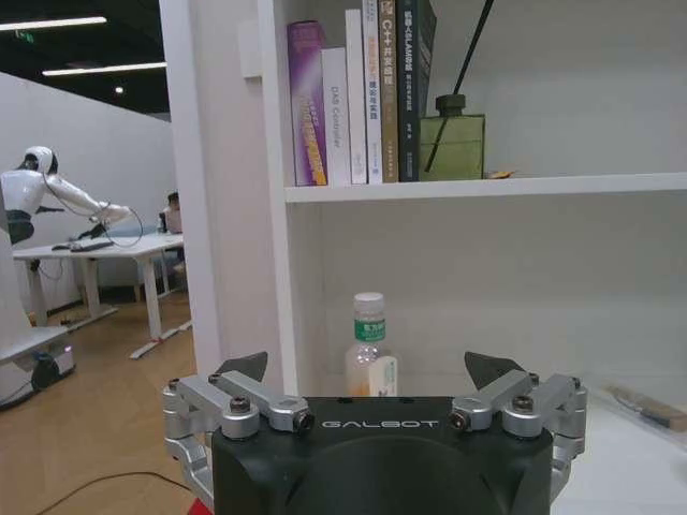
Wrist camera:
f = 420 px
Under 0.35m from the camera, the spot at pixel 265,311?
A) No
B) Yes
A

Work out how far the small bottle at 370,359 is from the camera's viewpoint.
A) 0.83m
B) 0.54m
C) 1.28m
B

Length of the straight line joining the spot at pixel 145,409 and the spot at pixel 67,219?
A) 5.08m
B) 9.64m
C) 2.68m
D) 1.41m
C

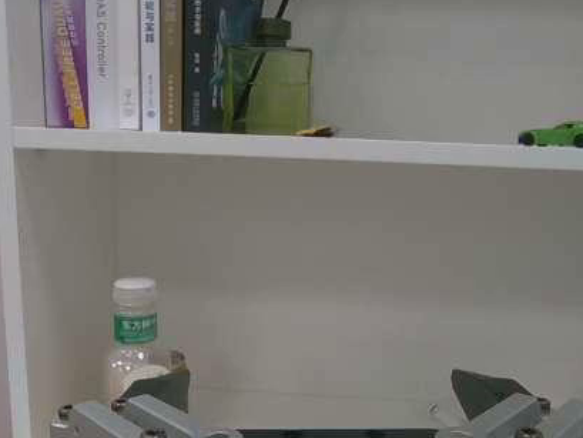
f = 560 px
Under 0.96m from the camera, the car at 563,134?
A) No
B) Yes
B

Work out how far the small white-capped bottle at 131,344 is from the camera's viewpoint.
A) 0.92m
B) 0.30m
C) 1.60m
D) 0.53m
D

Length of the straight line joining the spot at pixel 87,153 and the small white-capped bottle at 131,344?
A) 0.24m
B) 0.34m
A

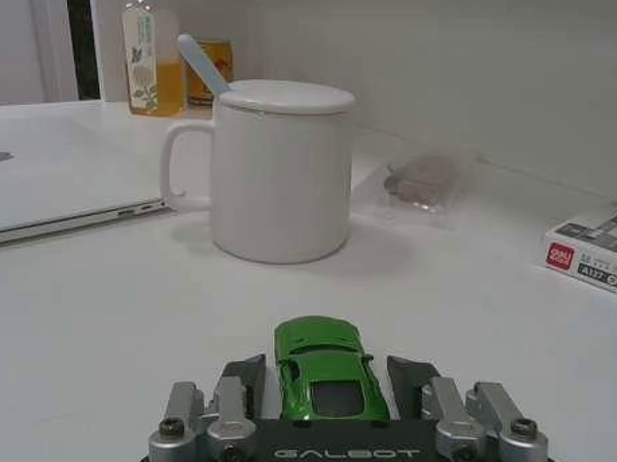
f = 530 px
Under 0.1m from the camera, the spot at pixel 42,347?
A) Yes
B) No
B

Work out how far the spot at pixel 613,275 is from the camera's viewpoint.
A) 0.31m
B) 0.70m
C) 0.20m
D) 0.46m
A

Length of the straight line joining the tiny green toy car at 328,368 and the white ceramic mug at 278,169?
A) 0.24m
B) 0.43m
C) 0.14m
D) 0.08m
C

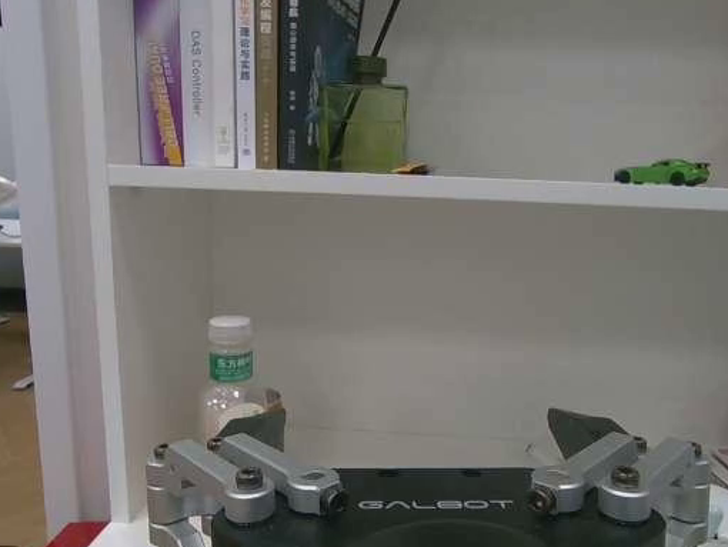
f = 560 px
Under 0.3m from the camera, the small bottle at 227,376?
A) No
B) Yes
A

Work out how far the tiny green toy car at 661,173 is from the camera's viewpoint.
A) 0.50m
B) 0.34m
A

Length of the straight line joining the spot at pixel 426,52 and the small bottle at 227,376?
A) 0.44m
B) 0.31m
A

